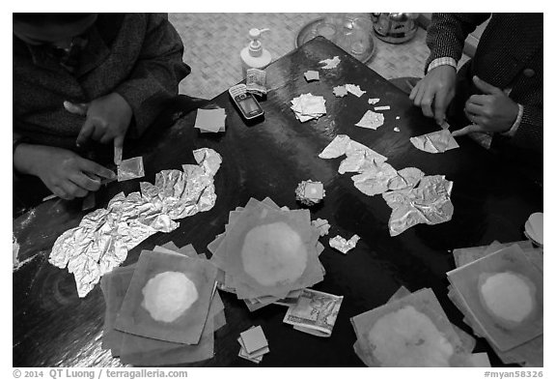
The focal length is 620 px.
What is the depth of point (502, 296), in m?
1.192
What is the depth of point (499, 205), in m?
1.305
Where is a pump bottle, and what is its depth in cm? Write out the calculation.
Pixel: (255, 52)
Edges: (244, 77), (259, 29)
Size in pixels = sqrt((259 - 244)^2 + (77 - 29)^2) = 50 px
Actual size: about 14.1 cm
Depth = focal length * actual size / size in pixels = 620 * 14.1 / 50 = 174.8 cm
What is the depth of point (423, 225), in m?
1.282
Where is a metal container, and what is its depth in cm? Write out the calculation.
Pixel: (395, 26)
Edges: (373, 26), (416, 27)
Size in pixels = sqrt((416 - 373)^2 + (27 - 26)^2) = 43 px
Actual size: about 15.7 cm
Depth = focal length * actual size / size in pixels = 620 * 15.7 / 43 = 226.4 cm
